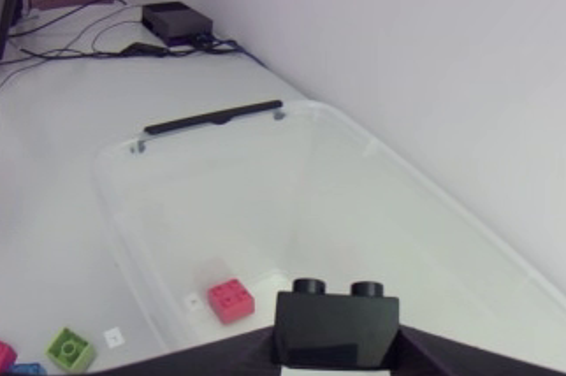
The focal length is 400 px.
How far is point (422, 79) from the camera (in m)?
0.543
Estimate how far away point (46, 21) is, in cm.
84.7
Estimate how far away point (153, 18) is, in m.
0.818
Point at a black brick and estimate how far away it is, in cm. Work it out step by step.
Location: (338, 315)
Opposite edges: (275, 322), (398, 329)
Size in the image = √((398 − 275)² + (329 − 322)²) = 123 px
Physical size ≈ 3.1 cm
Depth = focal length × physical size / size in the image = 400 × 3.1 / 123 = 10.1 cm
